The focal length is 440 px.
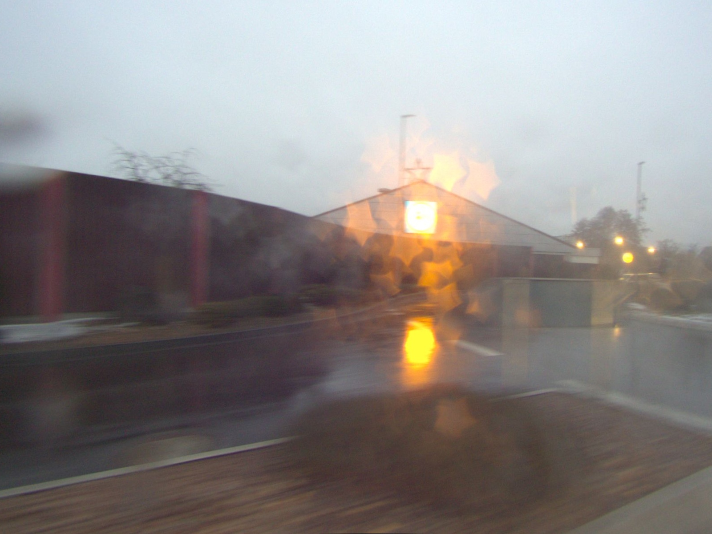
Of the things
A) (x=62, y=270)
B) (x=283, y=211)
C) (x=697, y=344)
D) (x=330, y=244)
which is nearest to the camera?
(x=62, y=270)

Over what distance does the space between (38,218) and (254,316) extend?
4568 millimetres

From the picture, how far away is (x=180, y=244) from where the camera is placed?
425 inches

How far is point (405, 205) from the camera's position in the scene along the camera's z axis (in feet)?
113

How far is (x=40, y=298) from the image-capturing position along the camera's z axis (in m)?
8.99

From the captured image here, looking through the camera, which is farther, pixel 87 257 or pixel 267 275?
pixel 267 275

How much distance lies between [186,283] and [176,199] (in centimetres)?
197

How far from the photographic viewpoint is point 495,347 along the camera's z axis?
735 centimetres

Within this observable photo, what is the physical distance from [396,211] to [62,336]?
29098mm

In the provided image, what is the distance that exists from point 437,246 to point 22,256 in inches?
857

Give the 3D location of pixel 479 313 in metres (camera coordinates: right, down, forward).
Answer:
(0.97, 0.35, 3.40)

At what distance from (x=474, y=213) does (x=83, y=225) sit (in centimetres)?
2980

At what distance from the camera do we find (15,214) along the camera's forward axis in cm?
872

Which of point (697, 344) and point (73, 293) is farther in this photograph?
point (697, 344)

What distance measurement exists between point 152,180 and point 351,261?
899cm

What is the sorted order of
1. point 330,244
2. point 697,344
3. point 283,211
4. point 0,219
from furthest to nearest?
point 330,244
point 697,344
point 283,211
point 0,219

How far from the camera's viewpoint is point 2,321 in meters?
8.12

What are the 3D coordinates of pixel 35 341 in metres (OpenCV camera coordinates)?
(-4.96, 1.11, 7.02)

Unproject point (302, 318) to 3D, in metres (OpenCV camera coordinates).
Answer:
(-1.23, 1.15, 10.30)

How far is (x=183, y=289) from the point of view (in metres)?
10.9

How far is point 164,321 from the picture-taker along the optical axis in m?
8.63

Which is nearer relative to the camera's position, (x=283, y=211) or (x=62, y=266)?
(x=62, y=266)

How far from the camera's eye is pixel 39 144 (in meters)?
8.85
